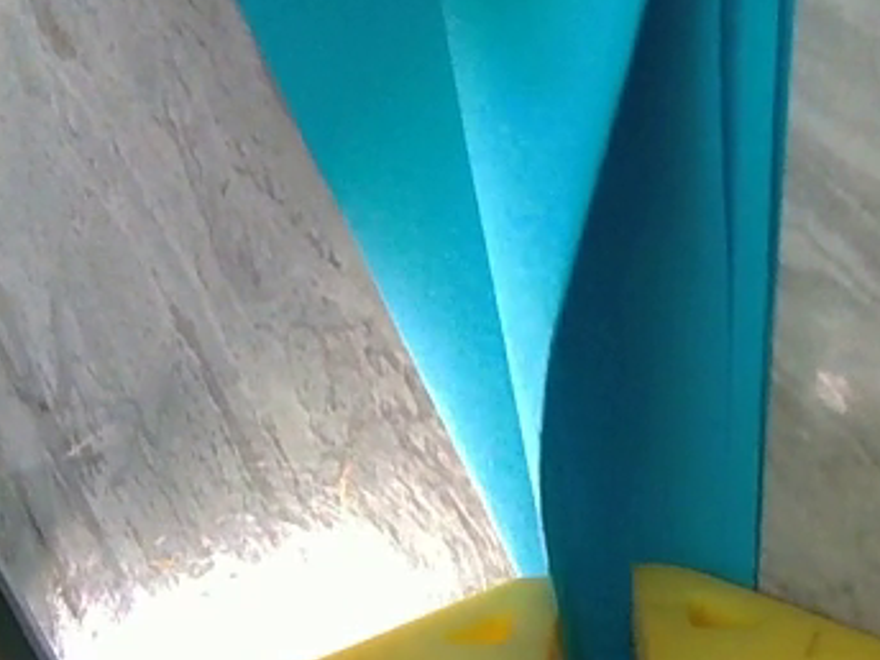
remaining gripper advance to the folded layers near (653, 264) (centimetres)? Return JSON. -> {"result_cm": 0.9}
